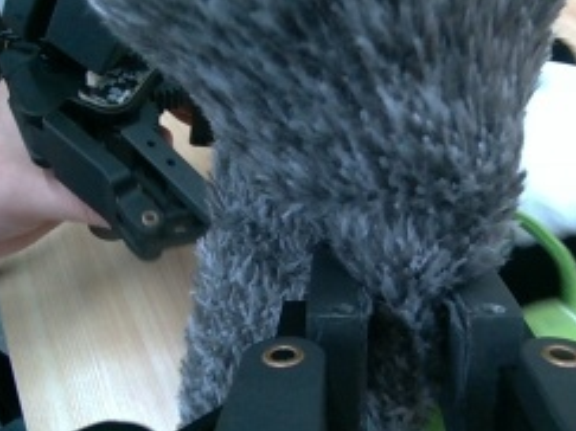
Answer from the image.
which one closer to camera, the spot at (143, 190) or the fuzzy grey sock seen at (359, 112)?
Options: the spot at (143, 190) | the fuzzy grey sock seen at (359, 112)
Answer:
the fuzzy grey sock seen at (359, 112)
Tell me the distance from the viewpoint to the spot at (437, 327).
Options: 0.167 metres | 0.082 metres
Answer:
0.082 metres
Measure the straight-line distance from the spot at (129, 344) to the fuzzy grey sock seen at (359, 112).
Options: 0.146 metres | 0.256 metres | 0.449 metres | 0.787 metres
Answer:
0.256 metres
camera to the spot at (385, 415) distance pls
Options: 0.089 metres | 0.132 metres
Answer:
0.089 metres
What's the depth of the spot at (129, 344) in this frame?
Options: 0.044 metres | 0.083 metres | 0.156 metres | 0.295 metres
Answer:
0.295 metres
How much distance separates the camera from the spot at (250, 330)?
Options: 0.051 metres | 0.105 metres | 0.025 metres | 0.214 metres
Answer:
0.105 metres
